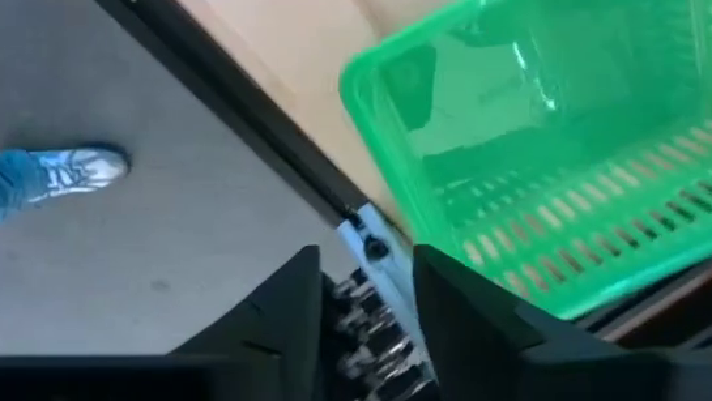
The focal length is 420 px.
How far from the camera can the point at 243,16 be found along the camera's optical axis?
15.6cm

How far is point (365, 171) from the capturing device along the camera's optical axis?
191mm

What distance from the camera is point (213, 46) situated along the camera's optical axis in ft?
0.523

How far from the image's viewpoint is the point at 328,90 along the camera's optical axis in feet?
0.566

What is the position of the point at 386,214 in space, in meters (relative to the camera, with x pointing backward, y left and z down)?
(-0.202, -0.014, 0.007)

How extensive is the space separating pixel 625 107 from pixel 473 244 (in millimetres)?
89

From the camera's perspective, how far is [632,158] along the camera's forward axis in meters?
0.204

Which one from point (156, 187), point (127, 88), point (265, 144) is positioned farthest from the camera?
point (156, 187)

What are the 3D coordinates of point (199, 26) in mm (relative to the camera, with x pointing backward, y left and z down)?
(-156, 58, -65)

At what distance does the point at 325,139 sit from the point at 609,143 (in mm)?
129

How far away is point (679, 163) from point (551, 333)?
187 millimetres

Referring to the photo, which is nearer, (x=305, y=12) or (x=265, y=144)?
(x=305, y=12)

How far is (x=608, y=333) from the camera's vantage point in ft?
0.781

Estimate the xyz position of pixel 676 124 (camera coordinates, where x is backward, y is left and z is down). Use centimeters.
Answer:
(-19.9, -14.5, -3.4)

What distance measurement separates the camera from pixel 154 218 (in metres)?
0.699

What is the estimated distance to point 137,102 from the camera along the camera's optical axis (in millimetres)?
611

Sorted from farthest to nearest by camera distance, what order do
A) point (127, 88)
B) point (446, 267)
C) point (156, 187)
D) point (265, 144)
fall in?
point (156, 187)
point (127, 88)
point (265, 144)
point (446, 267)

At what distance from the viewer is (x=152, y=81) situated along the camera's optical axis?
0.600 meters

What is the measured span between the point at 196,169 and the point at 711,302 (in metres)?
0.630

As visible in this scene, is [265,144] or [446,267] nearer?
[446,267]

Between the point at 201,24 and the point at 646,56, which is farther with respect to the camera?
the point at 646,56

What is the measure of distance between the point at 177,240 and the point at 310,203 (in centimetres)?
60.4

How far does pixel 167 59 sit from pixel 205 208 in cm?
57.5
